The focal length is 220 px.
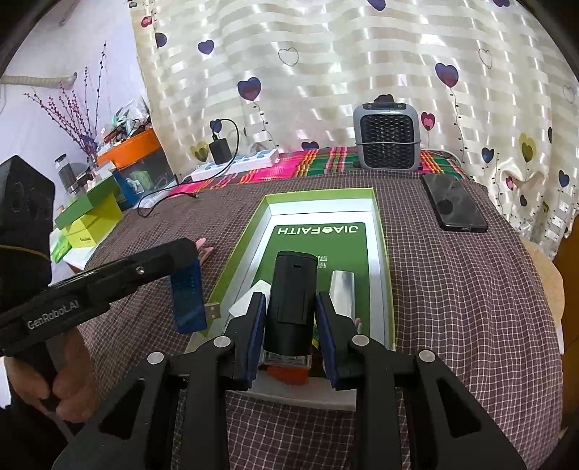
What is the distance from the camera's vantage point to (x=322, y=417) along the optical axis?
116mm

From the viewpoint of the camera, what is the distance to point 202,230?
34.9cm

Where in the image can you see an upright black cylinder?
(294, 296)

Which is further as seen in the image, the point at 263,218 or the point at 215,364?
the point at 263,218

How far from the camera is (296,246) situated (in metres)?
0.259

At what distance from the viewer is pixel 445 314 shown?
0.486ft

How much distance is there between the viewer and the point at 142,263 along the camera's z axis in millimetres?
103

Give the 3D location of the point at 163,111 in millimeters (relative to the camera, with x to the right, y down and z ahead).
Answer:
(-397, -417, 538)

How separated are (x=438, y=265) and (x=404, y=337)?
0.089m

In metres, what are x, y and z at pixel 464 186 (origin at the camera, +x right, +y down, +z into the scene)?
(0.302, -0.095, 0.283)

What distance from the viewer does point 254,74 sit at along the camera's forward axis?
43.3cm

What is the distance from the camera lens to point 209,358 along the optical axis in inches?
2.67

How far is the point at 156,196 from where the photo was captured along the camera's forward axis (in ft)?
1.968

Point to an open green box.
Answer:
(376, 231)

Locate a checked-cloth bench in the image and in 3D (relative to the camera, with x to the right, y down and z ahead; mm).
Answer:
(452, 289), at (152, 44, 162)

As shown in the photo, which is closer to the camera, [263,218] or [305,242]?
[305,242]

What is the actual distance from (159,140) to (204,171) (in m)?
0.198

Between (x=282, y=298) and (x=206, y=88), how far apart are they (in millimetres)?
660

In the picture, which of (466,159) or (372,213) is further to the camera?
(466,159)

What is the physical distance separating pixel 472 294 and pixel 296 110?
53.8 centimetres
